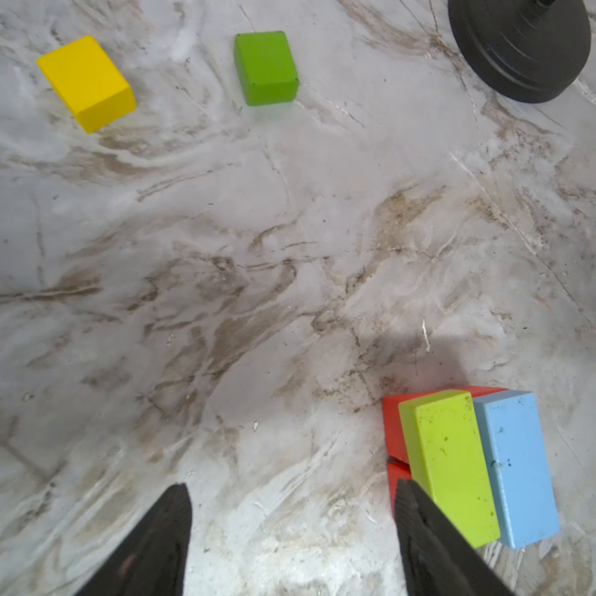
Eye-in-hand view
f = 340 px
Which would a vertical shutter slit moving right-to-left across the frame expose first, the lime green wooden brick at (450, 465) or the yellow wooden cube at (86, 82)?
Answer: The lime green wooden brick.
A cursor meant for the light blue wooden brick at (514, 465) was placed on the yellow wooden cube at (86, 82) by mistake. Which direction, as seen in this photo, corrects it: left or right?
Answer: Right.
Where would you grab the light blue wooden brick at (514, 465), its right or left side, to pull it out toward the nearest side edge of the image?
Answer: Right.
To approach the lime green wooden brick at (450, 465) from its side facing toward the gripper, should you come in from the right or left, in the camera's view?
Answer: Left.
